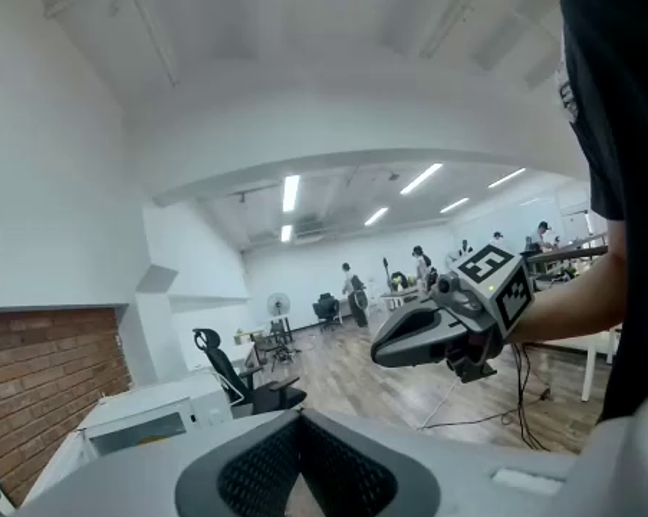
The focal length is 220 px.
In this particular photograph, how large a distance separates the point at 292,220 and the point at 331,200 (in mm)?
946

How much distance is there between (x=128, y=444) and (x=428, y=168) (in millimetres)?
4903

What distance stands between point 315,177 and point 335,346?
3.147m

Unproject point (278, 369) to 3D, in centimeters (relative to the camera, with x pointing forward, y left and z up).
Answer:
(338.2, 78.4, -193.0)

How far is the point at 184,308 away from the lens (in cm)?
208.7

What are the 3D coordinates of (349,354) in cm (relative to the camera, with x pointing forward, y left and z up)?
(353.8, -47.7, -165.1)

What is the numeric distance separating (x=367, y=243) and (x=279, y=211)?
220.9cm

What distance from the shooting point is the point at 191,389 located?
19.86 inches

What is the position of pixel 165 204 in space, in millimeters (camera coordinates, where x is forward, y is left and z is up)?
(1430, 1194, 459)

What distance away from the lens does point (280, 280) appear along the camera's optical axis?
476.5 cm

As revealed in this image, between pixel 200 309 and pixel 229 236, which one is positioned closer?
pixel 200 309

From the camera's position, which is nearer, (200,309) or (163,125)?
(163,125)

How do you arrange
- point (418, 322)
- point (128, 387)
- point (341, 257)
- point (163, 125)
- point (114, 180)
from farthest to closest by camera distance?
point (341, 257)
point (163, 125)
point (114, 180)
point (128, 387)
point (418, 322)

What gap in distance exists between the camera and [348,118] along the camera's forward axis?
1.724 meters

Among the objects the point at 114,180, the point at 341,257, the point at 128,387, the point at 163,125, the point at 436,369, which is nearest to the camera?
the point at 128,387

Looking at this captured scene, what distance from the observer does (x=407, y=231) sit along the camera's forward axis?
5.360 meters

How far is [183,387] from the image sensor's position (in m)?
0.532

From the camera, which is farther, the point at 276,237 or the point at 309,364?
the point at 276,237

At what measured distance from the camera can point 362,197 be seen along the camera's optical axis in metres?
4.480

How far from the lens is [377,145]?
69.44 inches

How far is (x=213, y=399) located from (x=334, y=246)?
15.467ft

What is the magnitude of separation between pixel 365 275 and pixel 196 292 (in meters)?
3.804

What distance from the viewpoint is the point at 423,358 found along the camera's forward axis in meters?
0.209
